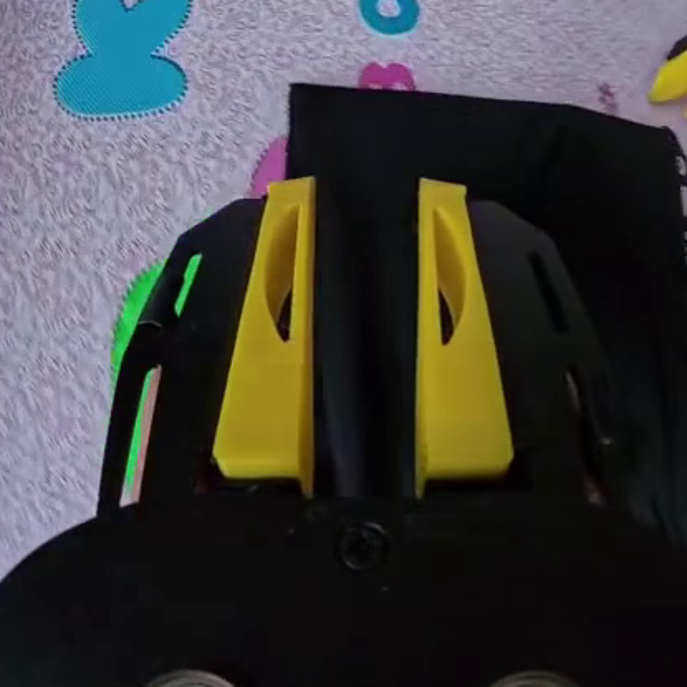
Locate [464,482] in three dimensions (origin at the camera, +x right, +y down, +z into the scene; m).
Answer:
(0.018, 0.022, 0.071)

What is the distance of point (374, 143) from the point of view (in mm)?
201

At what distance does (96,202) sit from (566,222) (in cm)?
22.8

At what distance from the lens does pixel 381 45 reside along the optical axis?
0.21 m

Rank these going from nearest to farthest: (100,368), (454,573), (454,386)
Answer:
1. (454,573)
2. (454,386)
3. (100,368)

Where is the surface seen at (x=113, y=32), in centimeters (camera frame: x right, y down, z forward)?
(-11.7, -14.0, 17.6)

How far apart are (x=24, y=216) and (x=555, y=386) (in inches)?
8.14

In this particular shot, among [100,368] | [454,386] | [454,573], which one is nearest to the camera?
[454,573]

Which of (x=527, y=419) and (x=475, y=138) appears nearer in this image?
(x=527, y=419)

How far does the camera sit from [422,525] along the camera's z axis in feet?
0.19

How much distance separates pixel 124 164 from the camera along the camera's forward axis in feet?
0.60

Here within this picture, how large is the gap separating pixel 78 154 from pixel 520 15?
0.27 m

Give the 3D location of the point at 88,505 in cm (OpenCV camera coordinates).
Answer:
(-10.5, 7.4, 18.3)

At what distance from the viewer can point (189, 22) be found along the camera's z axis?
18.5 centimetres

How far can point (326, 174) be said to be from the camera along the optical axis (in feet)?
0.64

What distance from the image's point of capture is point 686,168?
262mm

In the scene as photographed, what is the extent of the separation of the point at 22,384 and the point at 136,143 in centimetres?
11.5

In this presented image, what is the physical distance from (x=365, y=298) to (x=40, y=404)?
144mm

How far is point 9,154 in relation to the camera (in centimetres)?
16.8

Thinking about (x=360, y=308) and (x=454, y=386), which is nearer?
(x=454, y=386)

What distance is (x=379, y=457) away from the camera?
19.9 cm

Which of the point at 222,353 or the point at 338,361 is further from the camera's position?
the point at 338,361

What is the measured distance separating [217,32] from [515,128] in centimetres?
16.3
